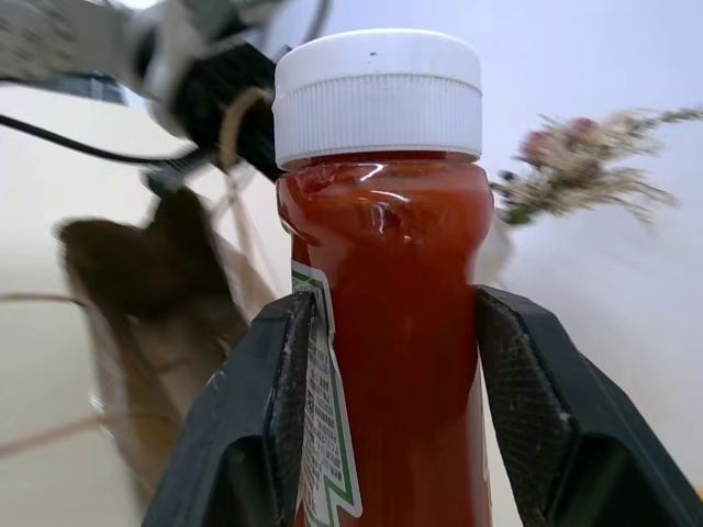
will need to grip the white cap, how wide is it
Approximately 0.9 inches

What's the span of the white cap along its longest direction?
Approximately 1.7 inches

In the actual world, the white cap near column 369, row 90 is how far from the bottle near column 387, row 198?
Approximately 0.8 inches

Please report the distance between the lens and the bottle.
Approximately 3.2 inches

